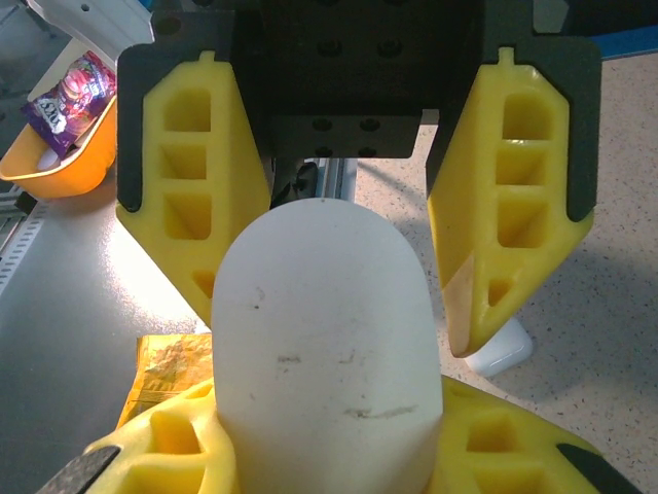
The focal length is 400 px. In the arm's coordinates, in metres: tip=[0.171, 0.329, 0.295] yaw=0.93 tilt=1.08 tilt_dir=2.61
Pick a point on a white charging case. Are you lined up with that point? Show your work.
White charging case: at (324, 329)
Spot straight below the gripper: (336, 400)
Offset right in the picture ~ 0.005 m (as if seen from straight overhead; perspective puts the point's pixel left of the landing spot)
Offset up in the picture ~ 0.004 m
Picture right, in the arm's axes = (cos(yaw), sin(yaw)) = (cos(0.93), sin(0.93)) = (0.598, 0.802)
Picture up, in the arm's axes = (-sin(yaw), cos(yaw)) = (-0.802, 0.598)
Move = offset right * picture right + offset up * picture up = 0.005 * (0.598, 0.802) + 0.004 * (-0.802, 0.598) = (0.000, 0.006) m
Goal = tip + move = (0.171, 0.329) + (0.000, 0.006) = (0.171, 0.335) m
Length of the move = sqrt(0.000**2 + 0.006**2) = 0.006 m
Lined up (within 0.02 m)? 0.006 < 0.02, so yes
